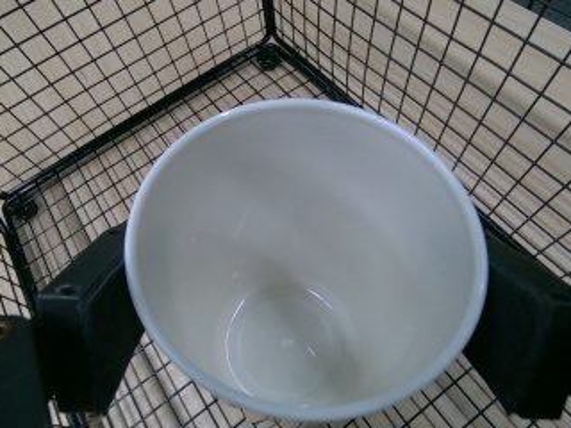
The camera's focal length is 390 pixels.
proximity winner the point at (454,411) vs the point at (466,93):
The point at (454,411)
proximity winner the point at (370,91) vs the point at (270,282):
The point at (270,282)
proximity winner the point at (370,314) vs the point at (90,150):
The point at (370,314)
estimated 3D distance, the point at (370,91) to the point at (454,411):
0.169 metres
camera depth of the point at (75,391):
0.063 metres
the point at (466,93) to the point at (370,314) dist:
0.173 metres
